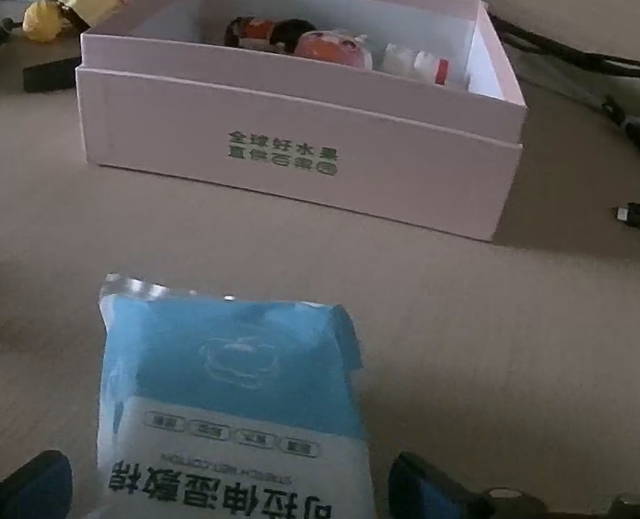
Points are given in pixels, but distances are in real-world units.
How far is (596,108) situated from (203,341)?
1.373 ft

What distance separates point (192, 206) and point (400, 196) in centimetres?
9.1

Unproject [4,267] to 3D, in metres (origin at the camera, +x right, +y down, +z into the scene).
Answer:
(-0.125, 0.001, 0.217)

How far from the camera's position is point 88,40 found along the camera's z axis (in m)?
0.240

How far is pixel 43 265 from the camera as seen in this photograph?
8.66 inches

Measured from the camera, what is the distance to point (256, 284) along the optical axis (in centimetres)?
22.8

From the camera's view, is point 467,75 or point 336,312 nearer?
point 336,312

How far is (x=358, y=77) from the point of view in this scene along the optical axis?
231 millimetres

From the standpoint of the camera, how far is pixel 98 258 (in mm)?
228

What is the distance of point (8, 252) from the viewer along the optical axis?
0.733ft

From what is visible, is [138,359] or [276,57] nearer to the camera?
[138,359]

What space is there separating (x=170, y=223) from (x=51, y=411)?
10.4 centimetres

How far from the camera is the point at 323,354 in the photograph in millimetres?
135

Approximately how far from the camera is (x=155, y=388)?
0.387ft

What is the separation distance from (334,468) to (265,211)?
0.542 ft

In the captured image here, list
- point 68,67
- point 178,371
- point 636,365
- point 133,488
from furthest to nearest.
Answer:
point 68,67
point 636,365
point 178,371
point 133,488

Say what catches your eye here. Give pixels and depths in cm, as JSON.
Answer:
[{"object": "pink box", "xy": [293, 138], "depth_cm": 25.0}, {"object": "table", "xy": [502, 387], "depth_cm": 20.6}, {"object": "blue pack", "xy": [232, 435], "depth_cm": 11.4}]

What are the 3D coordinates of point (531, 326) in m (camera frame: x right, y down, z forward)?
(0.087, 0.025, 0.234)
